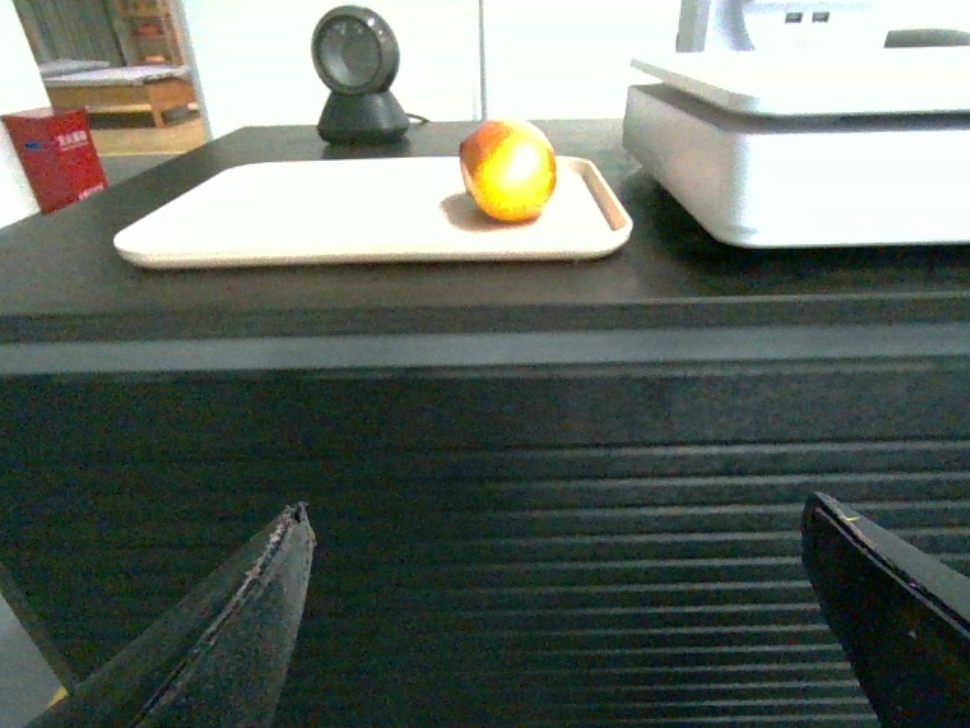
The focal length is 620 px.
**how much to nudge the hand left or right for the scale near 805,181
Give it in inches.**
right by 5.5 in

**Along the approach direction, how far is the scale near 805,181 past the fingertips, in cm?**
22.2 cm

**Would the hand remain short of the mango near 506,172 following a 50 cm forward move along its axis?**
no

